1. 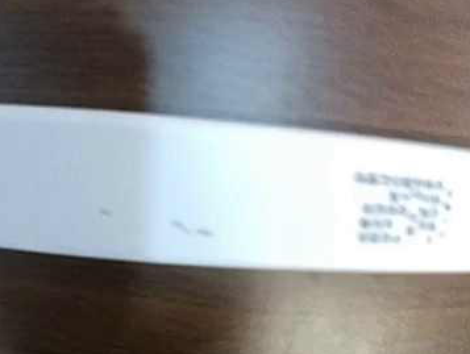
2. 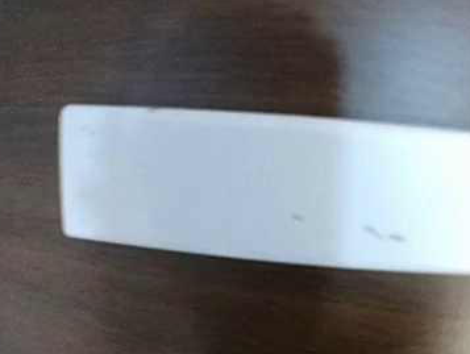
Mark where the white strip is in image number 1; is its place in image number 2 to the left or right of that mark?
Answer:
right
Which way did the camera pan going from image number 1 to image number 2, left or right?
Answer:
left
